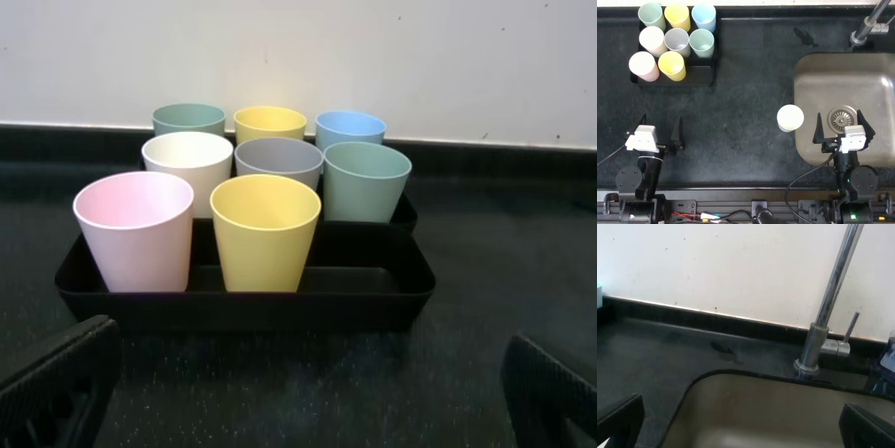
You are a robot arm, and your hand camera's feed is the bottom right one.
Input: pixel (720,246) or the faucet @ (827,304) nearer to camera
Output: the faucet @ (827,304)
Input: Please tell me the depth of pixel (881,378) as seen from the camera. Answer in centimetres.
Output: around 44.1 cm
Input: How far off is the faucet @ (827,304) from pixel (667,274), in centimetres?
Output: around 35.3 cm
